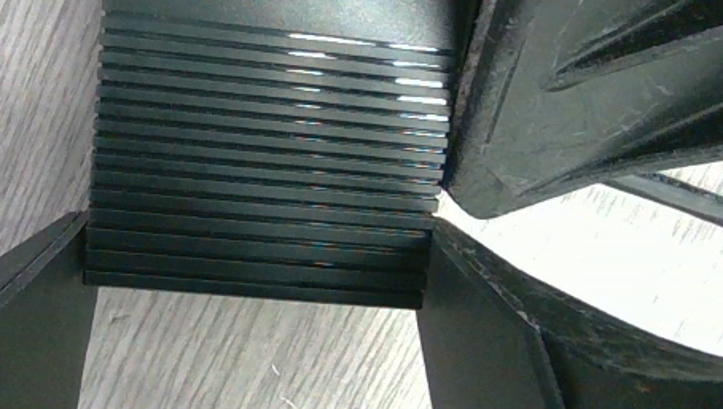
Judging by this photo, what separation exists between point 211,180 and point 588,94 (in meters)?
0.065

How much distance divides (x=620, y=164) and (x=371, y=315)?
7.1cm

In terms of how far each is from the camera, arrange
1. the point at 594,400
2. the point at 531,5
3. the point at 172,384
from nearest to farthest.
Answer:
the point at 594,400 < the point at 531,5 < the point at 172,384

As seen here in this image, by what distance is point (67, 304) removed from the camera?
0.120 metres

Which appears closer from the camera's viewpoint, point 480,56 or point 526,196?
point 480,56

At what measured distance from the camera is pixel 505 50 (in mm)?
110

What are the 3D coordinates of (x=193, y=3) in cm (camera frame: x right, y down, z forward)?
(-2.8, -3.4, 11.2)

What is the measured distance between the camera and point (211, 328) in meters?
0.162

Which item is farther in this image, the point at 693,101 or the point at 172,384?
the point at 172,384

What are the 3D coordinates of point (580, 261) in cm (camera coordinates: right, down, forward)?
(5.5, 1.4, 18.6)

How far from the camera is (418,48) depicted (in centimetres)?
12.3

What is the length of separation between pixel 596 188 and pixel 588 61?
0.245ft

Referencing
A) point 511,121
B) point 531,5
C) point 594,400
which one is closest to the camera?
point 594,400

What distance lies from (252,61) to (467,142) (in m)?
0.041

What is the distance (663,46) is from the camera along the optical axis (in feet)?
0.341

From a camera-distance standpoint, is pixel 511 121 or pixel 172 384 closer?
pixel 511 121

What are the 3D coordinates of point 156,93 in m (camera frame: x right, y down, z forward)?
(-0.036, -0.019, 0.115)

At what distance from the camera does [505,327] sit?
0.308ft

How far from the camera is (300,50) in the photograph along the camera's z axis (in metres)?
0.119

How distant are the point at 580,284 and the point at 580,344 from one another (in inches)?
4.33

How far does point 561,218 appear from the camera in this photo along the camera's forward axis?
0.181m

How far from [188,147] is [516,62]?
57 millimetres

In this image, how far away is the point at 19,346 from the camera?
3.80 inches
